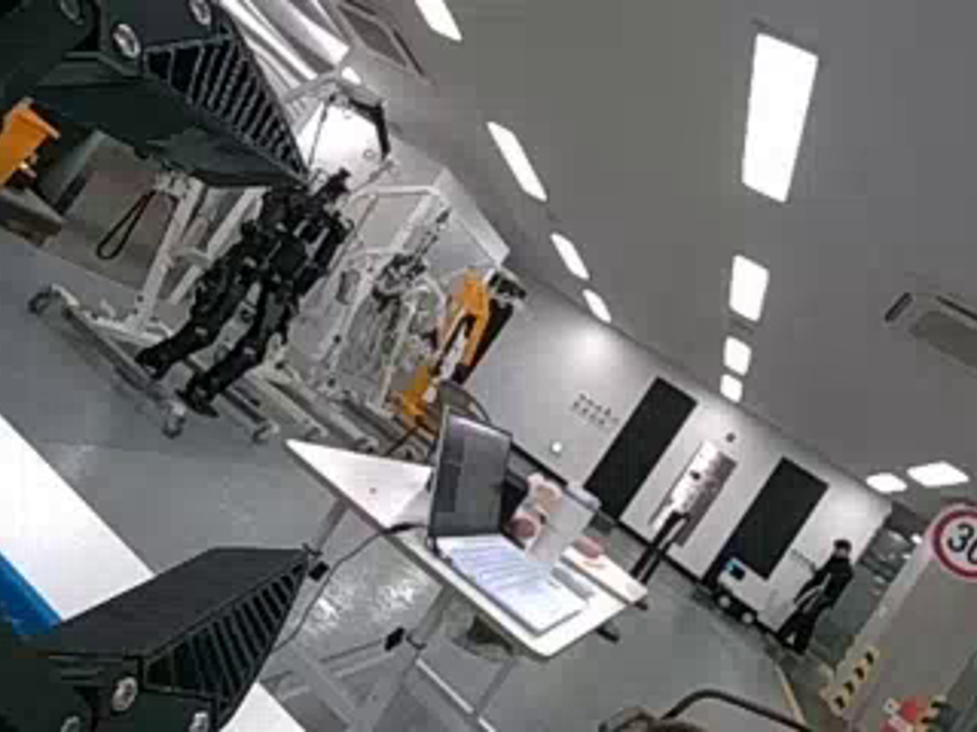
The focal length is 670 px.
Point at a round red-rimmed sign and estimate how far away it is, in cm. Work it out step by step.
Pixel: (972, 535)
Opposite edges: (972, 507), (972, 581)
Size in the image = 581 - 507 = 74 px
Physical size ≈ 45.1 cm
Depth = focal length × physical size / size in the image = 670 × 45.1 / 74 = 408.3 cm
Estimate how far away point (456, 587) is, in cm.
102.3
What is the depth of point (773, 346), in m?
6.093
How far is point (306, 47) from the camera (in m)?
6.103
